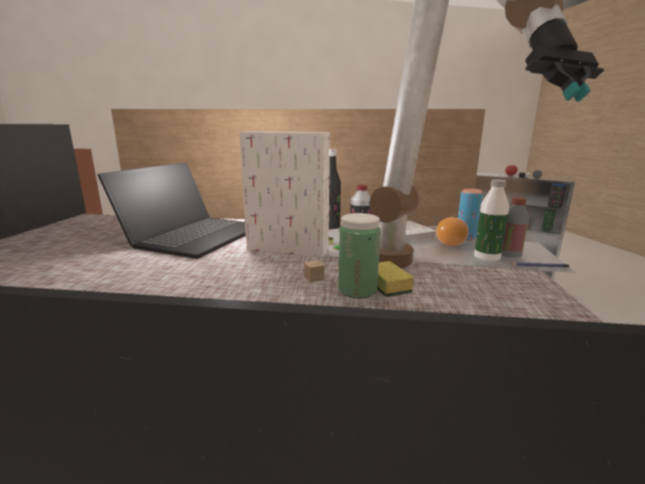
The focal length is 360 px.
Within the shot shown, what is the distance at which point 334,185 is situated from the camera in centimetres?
105.2

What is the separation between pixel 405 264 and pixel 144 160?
3.827 ft

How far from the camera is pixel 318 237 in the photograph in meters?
0.84

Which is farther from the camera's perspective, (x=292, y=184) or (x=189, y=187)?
(x=189, y=187)

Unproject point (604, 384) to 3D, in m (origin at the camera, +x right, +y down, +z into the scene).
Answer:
(0.291, 0.147, 0.375)

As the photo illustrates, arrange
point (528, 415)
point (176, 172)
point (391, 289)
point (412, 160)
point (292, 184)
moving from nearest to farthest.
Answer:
point (528, 415) → point (391, 289) → point (412, 160) → point (292, 184) → point (176, 172)

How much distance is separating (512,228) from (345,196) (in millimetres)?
671

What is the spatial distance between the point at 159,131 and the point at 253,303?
4.077 ft

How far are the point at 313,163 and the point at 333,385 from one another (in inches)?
19.95

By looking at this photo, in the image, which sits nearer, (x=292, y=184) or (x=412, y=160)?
(x=412, y=160)

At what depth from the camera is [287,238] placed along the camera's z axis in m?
0.86

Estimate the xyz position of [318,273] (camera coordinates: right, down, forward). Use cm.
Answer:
(-0.9, 6.3, 72.3)

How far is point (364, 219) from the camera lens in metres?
0.62

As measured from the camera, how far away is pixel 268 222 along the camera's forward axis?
0.86 metres

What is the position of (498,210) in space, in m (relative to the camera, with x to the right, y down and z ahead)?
(0.391, -0.071, 0.806)

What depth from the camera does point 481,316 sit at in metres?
0.39

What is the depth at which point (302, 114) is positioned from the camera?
1.32 meters

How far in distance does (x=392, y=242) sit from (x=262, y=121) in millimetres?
807

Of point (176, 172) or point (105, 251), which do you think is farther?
point (176, 172)

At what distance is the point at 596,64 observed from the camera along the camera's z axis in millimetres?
578

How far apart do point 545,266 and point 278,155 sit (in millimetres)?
641

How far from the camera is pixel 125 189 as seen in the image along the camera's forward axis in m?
0.93

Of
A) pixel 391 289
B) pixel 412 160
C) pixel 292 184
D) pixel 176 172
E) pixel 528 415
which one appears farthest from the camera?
pixel 176 172
